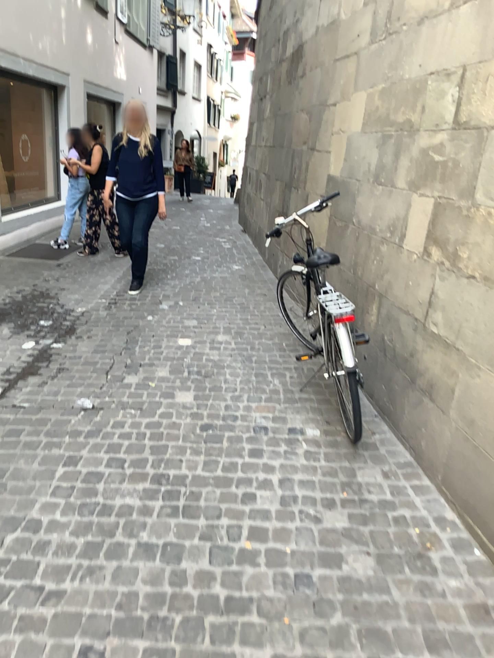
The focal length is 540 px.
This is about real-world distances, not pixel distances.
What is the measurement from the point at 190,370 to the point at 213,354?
0.30 meters

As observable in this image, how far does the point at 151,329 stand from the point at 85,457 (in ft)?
5.92

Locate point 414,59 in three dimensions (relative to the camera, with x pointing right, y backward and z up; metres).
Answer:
(0.89, -2.88, 1.40)

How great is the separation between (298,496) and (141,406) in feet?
3.74

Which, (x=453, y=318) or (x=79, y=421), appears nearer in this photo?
(x=453, y=318)

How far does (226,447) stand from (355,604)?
1.06 metres

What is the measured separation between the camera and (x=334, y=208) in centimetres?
405

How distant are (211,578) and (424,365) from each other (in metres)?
1.39

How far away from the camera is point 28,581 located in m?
1.85

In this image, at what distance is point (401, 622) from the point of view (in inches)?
69.0

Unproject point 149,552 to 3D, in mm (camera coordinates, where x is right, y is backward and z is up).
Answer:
(-358, -2010, -854)

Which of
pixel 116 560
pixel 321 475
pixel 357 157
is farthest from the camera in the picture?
pixel 357 157

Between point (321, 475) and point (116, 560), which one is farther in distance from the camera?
point (321, 475)

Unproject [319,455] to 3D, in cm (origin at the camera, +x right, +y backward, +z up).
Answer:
(36, -267, -66)

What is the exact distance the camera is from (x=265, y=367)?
366cm

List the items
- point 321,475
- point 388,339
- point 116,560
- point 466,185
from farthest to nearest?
point 388,339
point 321,475
point 466,185
point 116,560

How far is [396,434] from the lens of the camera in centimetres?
286

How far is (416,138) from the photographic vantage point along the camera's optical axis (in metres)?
2.81

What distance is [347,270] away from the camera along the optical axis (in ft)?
12.2

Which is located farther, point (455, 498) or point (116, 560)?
point (455, 498)

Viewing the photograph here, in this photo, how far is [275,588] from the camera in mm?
1867

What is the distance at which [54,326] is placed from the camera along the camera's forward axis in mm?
4281

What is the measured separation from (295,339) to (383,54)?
6.57 ft
